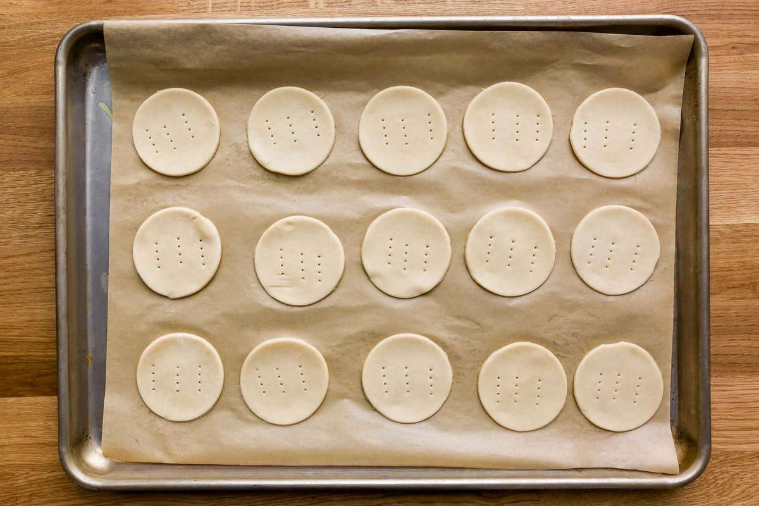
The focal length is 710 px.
The distance between the lens and the round dough disc located at [510, 251] is 49.9 centimeters.
The real-world distance between the rimmed baking pan located at [92, 279] and the parchment paper located at [353, 212] is approximately 19.1 centimeters.
The camera sees the rimmed baking pan located at [92, 279] at a depth of 50.0 centimeters.
The round dough disc located at [510, 251] lies at a distance from pixel [305, 137] of about 16.6 centimeters.
Measured point to point, pixel [209, 412] and pixel [333, 320] are 10.9 centimeters apart.
Seen from the camera, the parchment paper located at [353, 212] lies at a depth of 50.1 centimeters.
From where the picture was taken, pixel [209, 412] is about 49.6 centimeters away.
